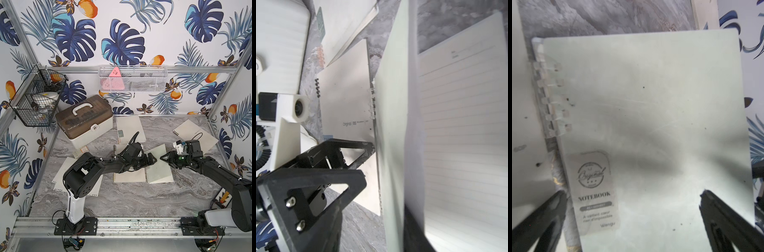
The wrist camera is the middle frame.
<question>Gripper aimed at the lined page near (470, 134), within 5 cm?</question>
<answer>No.</answer>
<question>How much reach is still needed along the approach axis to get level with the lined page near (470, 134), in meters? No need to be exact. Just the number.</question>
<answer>0.05</answer>
